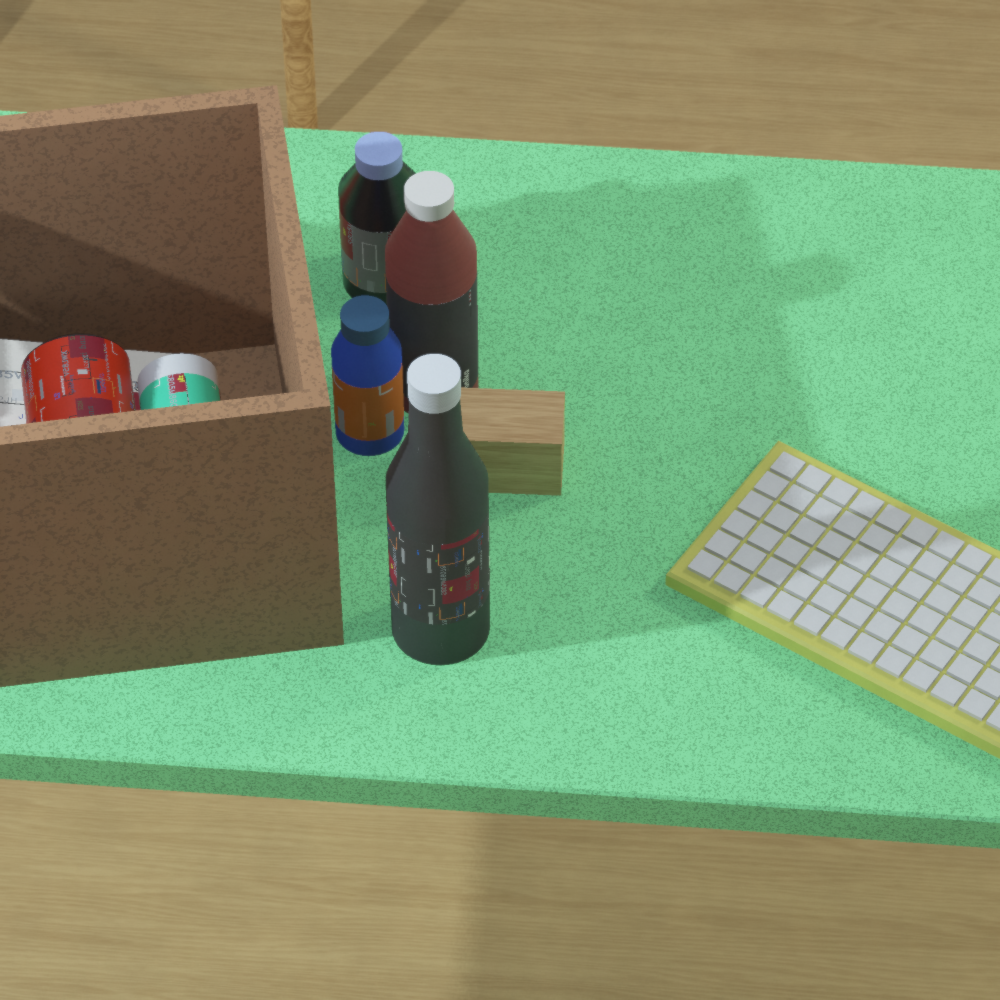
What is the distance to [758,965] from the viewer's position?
3253mm

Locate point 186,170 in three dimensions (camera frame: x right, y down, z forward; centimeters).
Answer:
(-19.1, -20.1, 247.2)

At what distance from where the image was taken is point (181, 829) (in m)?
3.34

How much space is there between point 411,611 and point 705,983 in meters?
0.92

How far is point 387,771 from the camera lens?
239.1 cm

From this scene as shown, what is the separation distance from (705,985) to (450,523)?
995mm

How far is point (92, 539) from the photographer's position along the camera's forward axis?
2.34 m

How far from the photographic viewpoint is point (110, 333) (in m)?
2.57

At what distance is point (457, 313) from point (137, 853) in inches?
37.86

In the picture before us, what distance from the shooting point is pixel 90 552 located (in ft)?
7.71

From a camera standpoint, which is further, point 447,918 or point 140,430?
point 447,918

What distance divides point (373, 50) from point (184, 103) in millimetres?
1506

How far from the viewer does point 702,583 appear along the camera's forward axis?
8.080 feet

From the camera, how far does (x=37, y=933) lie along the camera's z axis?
3.28m

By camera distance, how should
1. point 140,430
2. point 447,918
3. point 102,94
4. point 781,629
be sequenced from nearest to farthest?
point 140,430, point 781,629, point 447,918, point 102,94

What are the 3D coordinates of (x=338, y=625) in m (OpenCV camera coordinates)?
(-0.097, 0.075, 2.436)

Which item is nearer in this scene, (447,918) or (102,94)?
(447,918)
